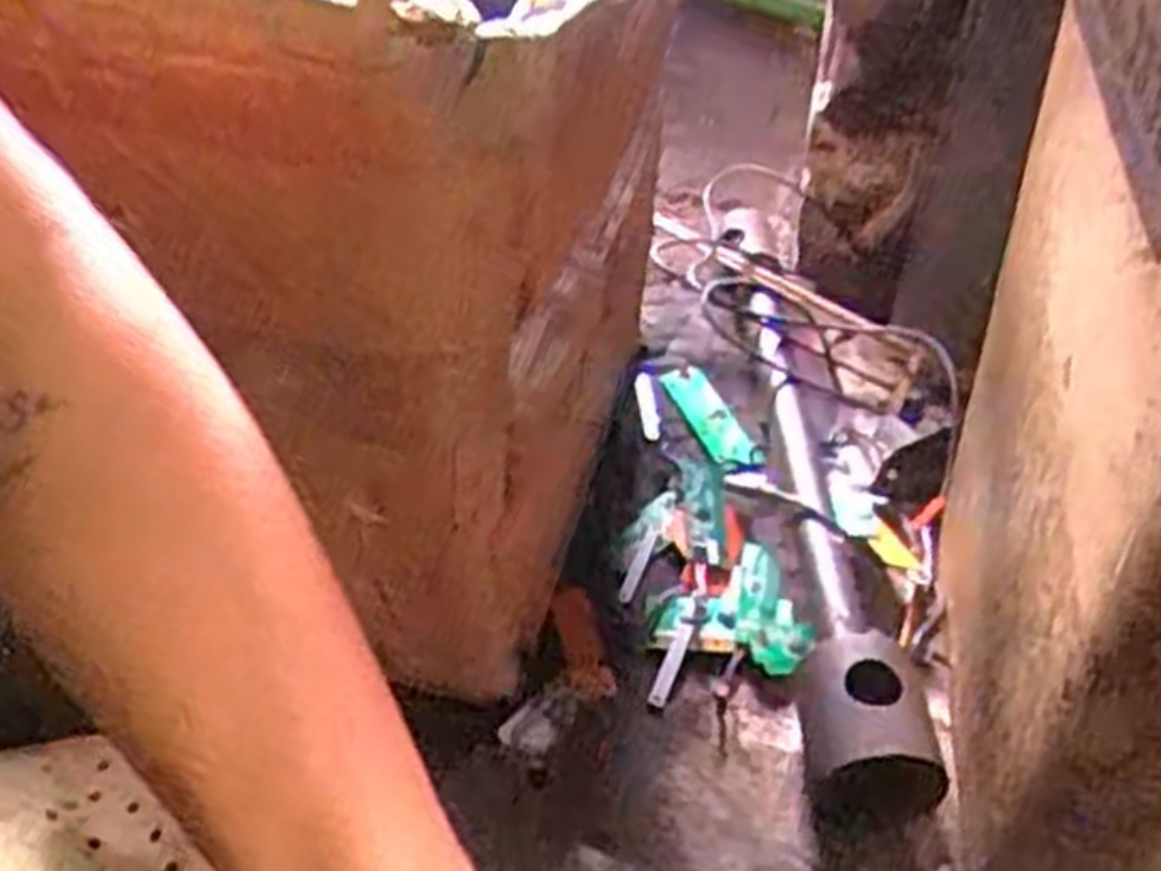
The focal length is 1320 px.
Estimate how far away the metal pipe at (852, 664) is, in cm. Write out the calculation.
Opposite edges: (757, 291), (888, 811)
Actual size ≈ 29.7 cm
Size in pixels = √((888 - 757)² + (811 - 291)²) = 536 px
Depth = focal length × actual size / size in pixels = 1320 × 29.7 / 536 = 73.1 cm
